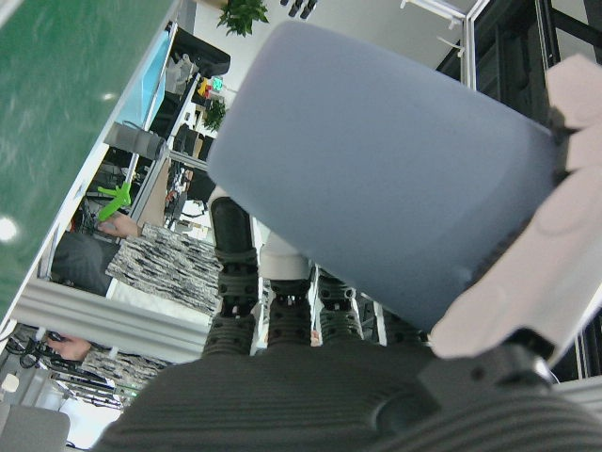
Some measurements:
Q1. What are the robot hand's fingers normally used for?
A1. They are normally used for gripping and holding things.

Q2. What's the z-distance of point x=530, y=411 from the camera, in cm? No need to be exact.
A2. Around 7 cm

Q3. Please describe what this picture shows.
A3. A robot hand with black and white fingers is holding a plain, pale blue-grey object with rounded corners beside a green surface, with a person's arm and a cluttered workspace in the background.

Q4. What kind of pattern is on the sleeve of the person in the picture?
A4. The sleeve has an uneven, streaky pattern in black, grey and white.

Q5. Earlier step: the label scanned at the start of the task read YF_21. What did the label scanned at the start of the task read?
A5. The label read YF_21.

